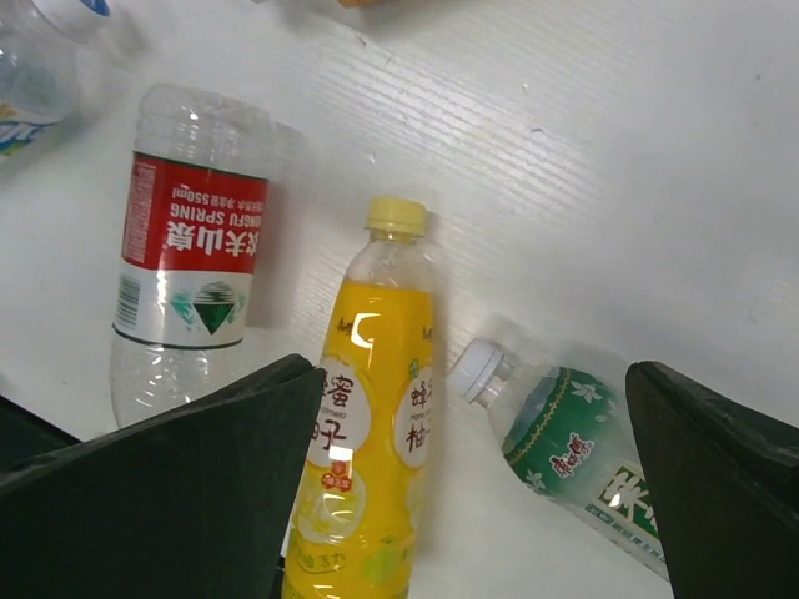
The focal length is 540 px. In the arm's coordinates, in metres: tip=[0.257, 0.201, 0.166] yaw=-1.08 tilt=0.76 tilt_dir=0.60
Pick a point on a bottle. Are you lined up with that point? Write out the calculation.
Bottle: at (202, 159)
Where the gripper would land if lowered straight down: (503, 296)
Offset right in the image: about -0.139 m
Offset up in the image: about 0.070 m
Image right, in the arm's axes = (cos(yaw), sin(yaw)) = (cos(-1.08), sin(-1.08)) = (0.471, -0.882)
Image up, in the arm's axes = (-sin(yaw), cos(yaw)) = (0.882, 0.471)
Move = offset right * image right + offset up * image up = -0.139 * (0.471, -0.882) + 0.070 * (0.882, 0.471) = (-0.004, 0.156) m
Goal = tip + move = (0.257, 0.201) + (-0.004, 0.156) = (0.253, 0.357) m
Length of the move = sqrt((-0.004)^2 + 0.156^2) = 0.156 m
Lined up (within 0.02 m)? 0.156 >= 0.02, so no
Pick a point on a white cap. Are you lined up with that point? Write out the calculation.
White cap: at (471, 373)
Where the gripper would land if lowered straight down: (503, 296)
Offset right in the image: about -0.013 m
Offset up in the image: about -0.033 m
Image right, in the arm's axes = (cos(yaw), sin(yaw)) = (cos(-1.08), sin(-1.08)) = (0.471, -0.882)
Image up, in the arm's axes = (-sin(yaw), cos(yaw)) = (0.882, 0.471)
Move = offset right * image right + offset up * image up = -0.013 * (0.471, -0.882) + (-0.033) * (0.882, 0.471) = (-0.035, -0.004) m
Goal = tip + move = (0.257, 0.201) + (-0.035, -0.004) = (0.222, 0.197) m
Length of the move = sqrt((-0.035)^2 + (-0.004)^2) = 0.035 m
Lined up (within 0.02 m)? 0.035 >= 0.02, so no
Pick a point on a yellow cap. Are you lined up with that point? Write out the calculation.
Yellow cap: at (397, 215)
Where the gripper would land if lowered straight down: (503, 296)
Offset right in the image: about -0.052 m
Offset up in the image: about 0.045 m
Image right, in the arm's axes = (cos(yaw), sin(yaw)) = (cos(-1.08), sin(-1.08)) = (0.471, -0.882)
Image up, in the arm's axes = (-sin(yaw), cos(yaw)) = (0.882, 0.471)
Move = offset right * image right + offset up * image up = -0.052 * (0.471, -0.882) + 0.045 * (0.882, 0.471) = (0.015, 0.067) m
Goal = tip + move = (0.257, 0.201) + (0.015, 0.067) = (0.272, 0.268) m
Length of the move = sqrt(0.015^2 + 0.067^2) = 0.069 m
Lined up (within 0.02 m)? 0.069 >= 0.02, so no
